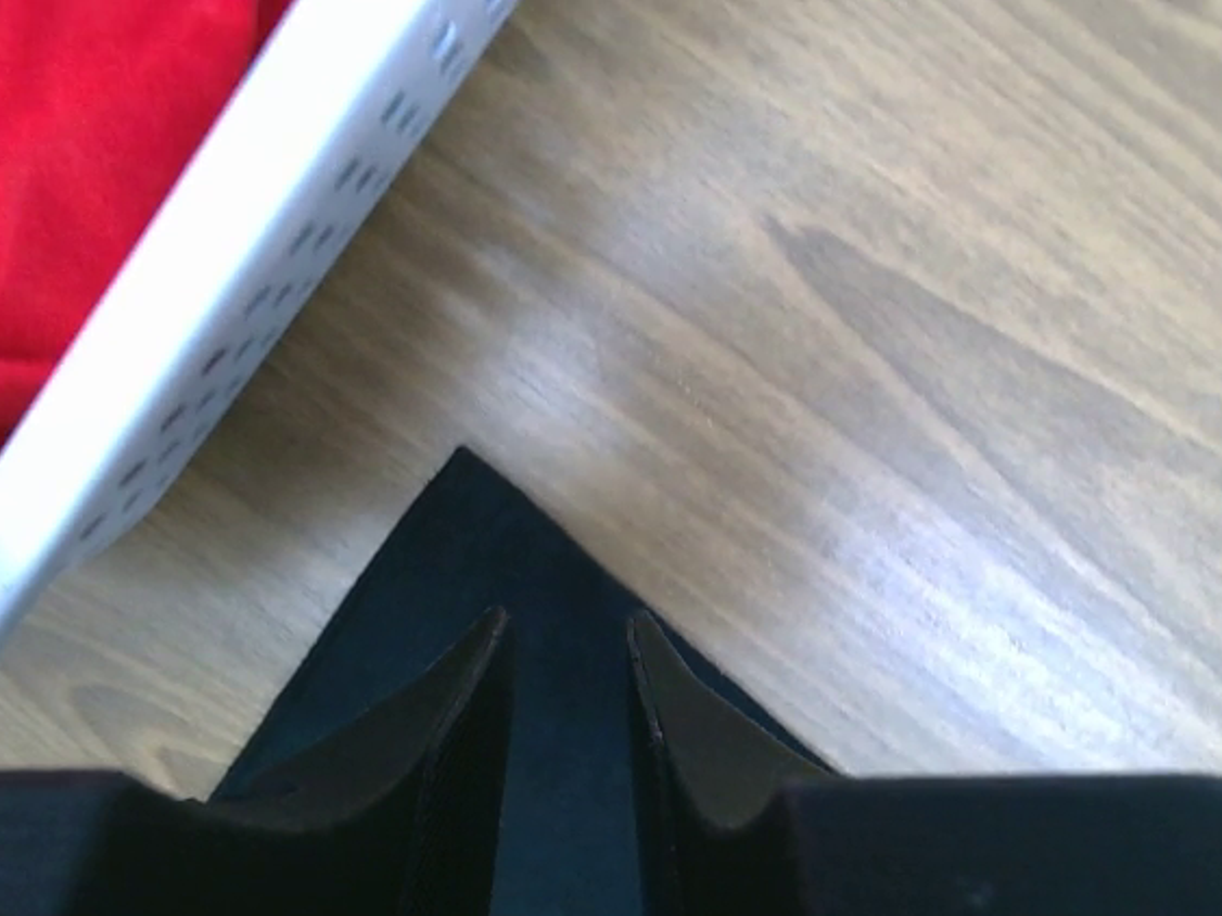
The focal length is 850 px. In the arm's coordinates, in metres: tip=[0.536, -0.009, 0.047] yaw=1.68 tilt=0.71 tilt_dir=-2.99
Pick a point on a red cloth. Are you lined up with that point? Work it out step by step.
Red cloth: at (9, 237)
Where the gripper would land, going straight down: (574, 595)
Gap right in the picture: about -0.053 m
Gap up in the picture: about 0.058 m
Picture right, in the arm's axes = (cos(yaw), sin(yaw)) = (cos(1.68), sin(1.68)) = (-0.109, 0.994)
Picture up, in the arm's axes = (-sin(yaw), cos(yaw)) = (-0.994, -0.109)
Move = gap right * picture right + gap up * picture up = -0.053 * (-0.109, 0.994) + 0.058 * (-0.994, -0.109) = (-0.052, -0.059) m
Target = tip + move = (0.536, -0.009) + (-0.052, -0.059) = (0.484, -0.068) m
Length of the move = sqrt((-0.052)^2 + (-0.059)^2) = 0.079 m
Lined up (within 0.02 m)? 0.079 >= 0.02, so no
